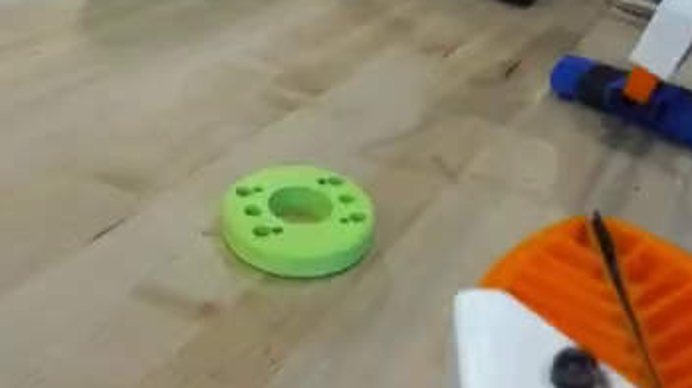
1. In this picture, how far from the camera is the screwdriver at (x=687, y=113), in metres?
0.562 metres
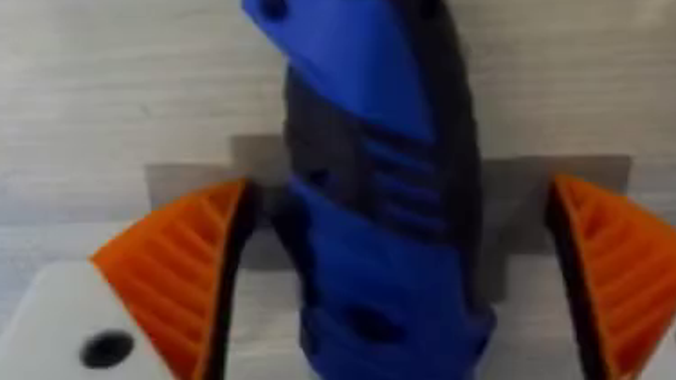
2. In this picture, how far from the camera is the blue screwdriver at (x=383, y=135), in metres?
0.175 metres
